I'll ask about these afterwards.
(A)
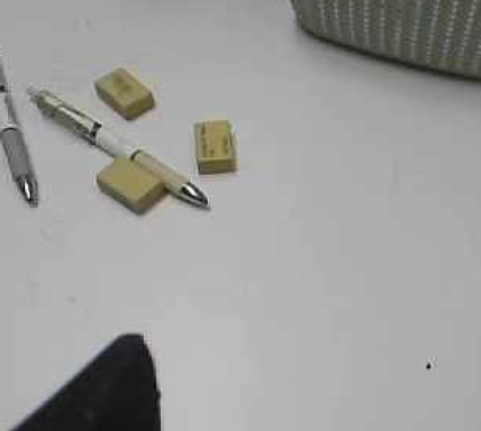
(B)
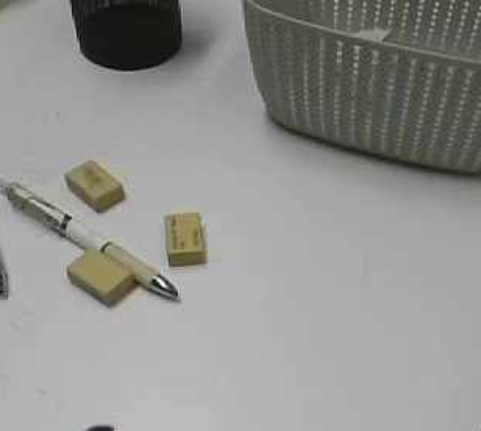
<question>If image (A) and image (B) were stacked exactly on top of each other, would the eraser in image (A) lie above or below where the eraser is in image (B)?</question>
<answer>above</answer>
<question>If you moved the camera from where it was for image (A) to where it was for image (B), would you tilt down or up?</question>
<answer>up</answer>
